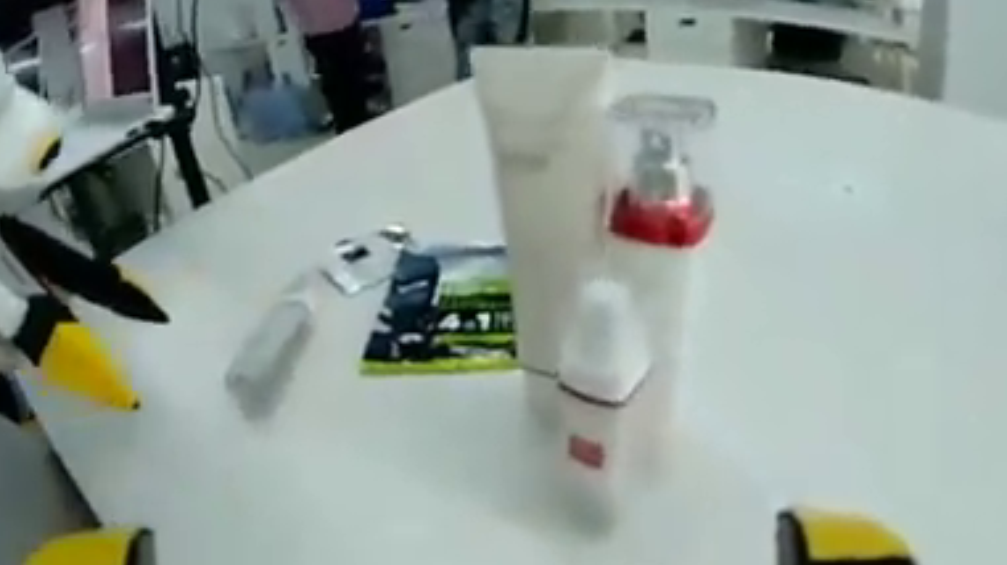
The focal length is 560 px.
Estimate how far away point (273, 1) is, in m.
3.488
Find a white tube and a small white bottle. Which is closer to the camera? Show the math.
White tube: pixel (543, 93), depth ≈ 20.2 cm
Small white bottle: pixel (603, 352), depth ≈ 17.9 cm
Depths: 17.9 < 20.2
Answer: small white bottle
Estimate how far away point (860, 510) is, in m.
0.194
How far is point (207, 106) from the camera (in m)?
2.114
